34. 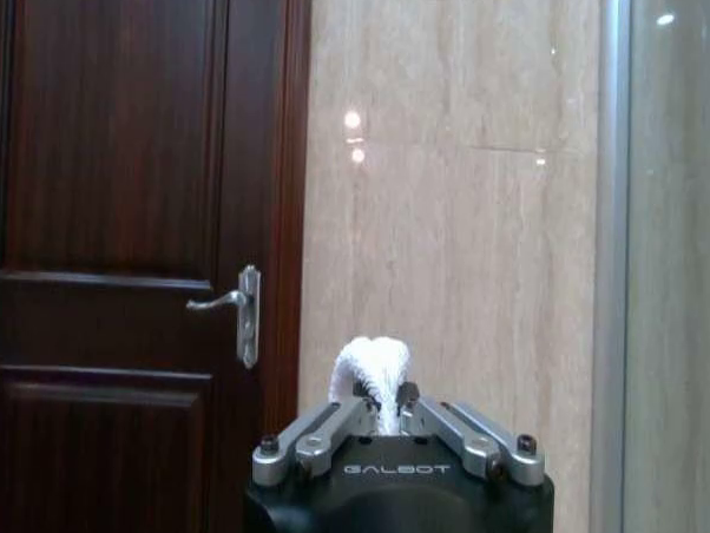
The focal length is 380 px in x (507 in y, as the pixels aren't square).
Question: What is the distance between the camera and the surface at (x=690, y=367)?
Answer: ~52.6 cm

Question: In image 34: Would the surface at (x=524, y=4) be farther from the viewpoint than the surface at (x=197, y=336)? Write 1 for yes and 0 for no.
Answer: 0

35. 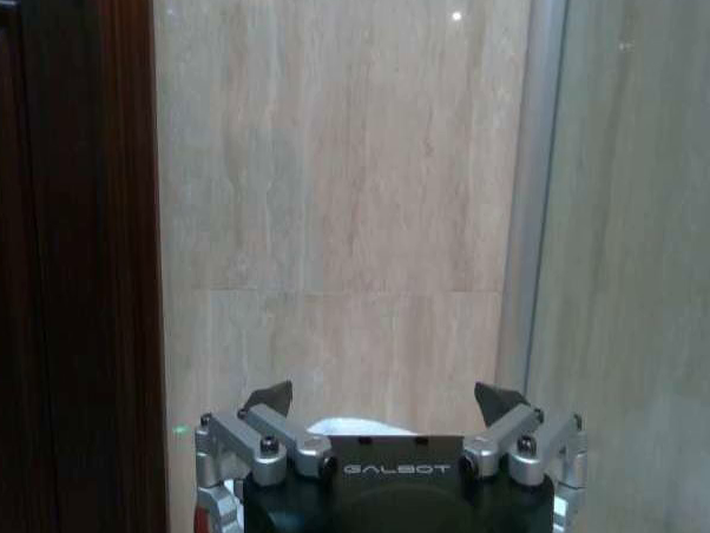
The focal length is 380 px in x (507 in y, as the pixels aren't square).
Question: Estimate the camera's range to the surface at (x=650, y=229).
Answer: ~43.2 cm

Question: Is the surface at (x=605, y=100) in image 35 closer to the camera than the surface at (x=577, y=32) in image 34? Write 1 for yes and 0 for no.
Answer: 1

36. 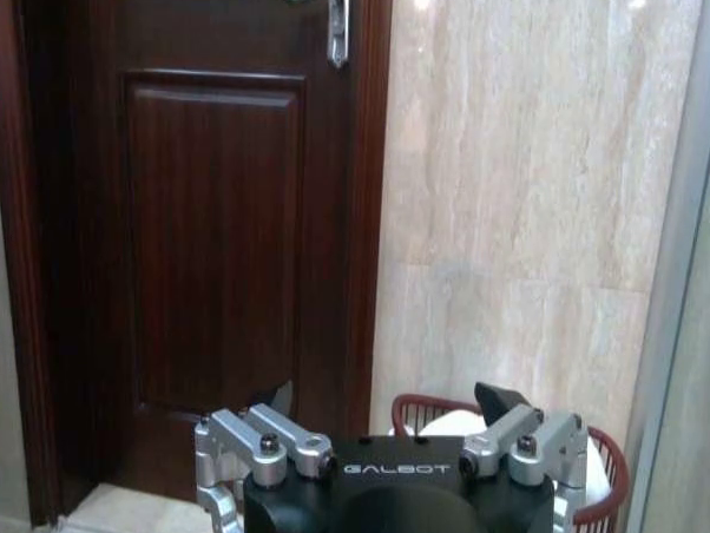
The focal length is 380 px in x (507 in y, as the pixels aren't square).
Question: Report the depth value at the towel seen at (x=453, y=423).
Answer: ~65.2 cm

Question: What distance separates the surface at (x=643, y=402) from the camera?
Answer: ~66.9 cm

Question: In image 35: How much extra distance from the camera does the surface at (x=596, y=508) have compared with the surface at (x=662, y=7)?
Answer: ~7.2 cm

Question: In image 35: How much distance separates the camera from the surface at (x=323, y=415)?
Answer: ~55.0 cm

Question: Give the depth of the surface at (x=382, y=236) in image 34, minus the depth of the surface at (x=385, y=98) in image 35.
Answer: 13.5 cm

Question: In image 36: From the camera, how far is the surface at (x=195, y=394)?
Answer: ~96.5 cm

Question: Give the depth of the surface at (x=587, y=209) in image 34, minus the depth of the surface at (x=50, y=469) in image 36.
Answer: -30.3 cm

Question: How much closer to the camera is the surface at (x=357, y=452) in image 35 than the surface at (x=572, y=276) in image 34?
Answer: 48.3 cm

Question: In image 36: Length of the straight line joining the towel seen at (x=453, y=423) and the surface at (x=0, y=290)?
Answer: ~100.2 cm

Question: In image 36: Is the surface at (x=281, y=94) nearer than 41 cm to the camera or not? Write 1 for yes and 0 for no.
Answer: 0

